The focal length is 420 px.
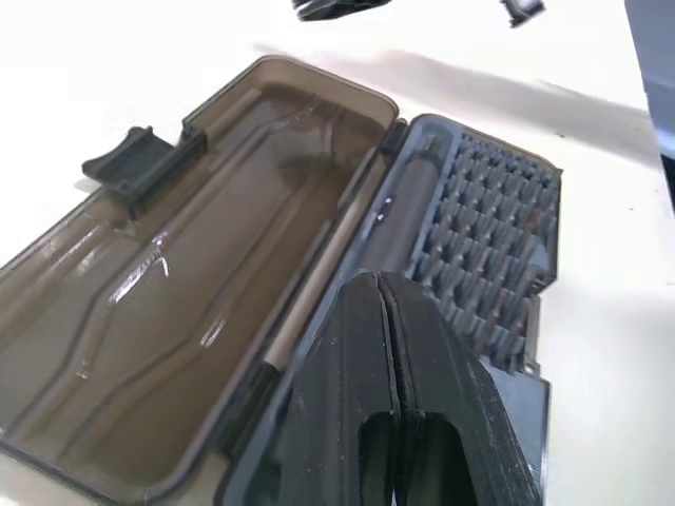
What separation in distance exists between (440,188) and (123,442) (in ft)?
0.494

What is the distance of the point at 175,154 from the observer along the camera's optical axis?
17.7cm

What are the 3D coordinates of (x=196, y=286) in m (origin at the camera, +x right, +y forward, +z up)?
(-0.050, 0.147, -0.011)

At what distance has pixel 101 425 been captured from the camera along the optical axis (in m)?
0.113

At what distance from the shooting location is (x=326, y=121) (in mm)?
220

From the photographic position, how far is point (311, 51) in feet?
0.850

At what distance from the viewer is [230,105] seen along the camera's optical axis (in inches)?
8.31

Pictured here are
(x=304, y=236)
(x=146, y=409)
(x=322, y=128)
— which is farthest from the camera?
(x=322, y=128)

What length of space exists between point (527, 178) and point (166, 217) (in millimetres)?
170

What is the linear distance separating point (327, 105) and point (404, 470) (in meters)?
0.204

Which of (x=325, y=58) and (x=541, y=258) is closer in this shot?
(x=541, y=258)

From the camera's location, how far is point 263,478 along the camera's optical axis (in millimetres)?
106

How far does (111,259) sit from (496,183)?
0.167 metres

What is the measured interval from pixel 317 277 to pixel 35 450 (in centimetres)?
9.4

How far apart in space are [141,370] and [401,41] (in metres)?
0.278

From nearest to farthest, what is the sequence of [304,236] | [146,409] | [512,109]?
[146,409] < [304,236] < [512,109]

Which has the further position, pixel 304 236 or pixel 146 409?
pixel 304 236

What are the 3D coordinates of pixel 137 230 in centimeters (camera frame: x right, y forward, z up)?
(-7.6, 15.7, 1.0)

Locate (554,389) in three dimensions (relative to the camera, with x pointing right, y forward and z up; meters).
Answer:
(0.077, 0.148, -0.048)

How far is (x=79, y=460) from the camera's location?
0.349 feet

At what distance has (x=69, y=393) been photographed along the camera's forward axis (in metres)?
0.116

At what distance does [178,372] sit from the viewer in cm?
12.6

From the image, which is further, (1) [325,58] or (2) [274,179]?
(1) [325,58]
